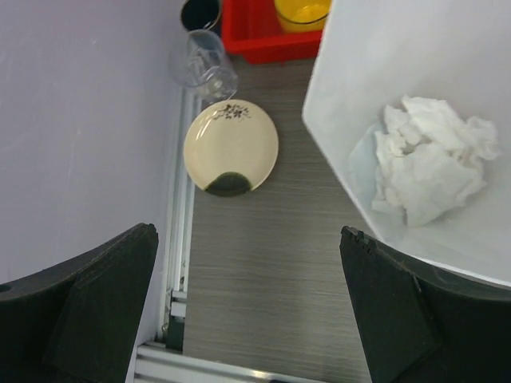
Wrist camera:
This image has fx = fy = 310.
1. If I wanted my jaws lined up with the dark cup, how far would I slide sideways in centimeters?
left 7.5 centimetres
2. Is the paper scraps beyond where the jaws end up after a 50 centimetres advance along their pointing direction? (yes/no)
no
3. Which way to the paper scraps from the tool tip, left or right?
right
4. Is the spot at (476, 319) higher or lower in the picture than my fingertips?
lower
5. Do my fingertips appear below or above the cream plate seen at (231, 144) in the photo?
below
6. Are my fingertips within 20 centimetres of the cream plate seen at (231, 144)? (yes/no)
no
